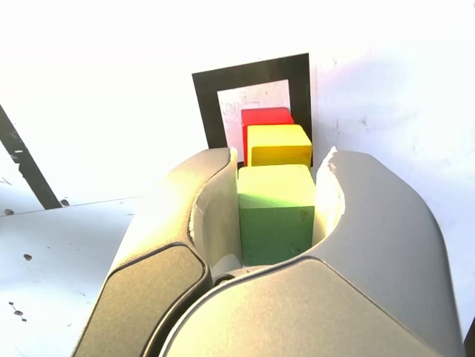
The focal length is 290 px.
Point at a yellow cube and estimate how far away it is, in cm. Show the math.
Position in the image: (284, 144)
Edge pixels: (248, 144), (311, 145)
Span in pixels = √((311 - 248)² + (145 - 144)²) = 63 px
Real span ≈ 3.9 cm
Depth = focal length × real span / span in pixels = 290 × 3.9 / 63 = 18.0 cm
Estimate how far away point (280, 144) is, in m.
0.18
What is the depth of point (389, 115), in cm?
26.2
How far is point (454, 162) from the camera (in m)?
0.29
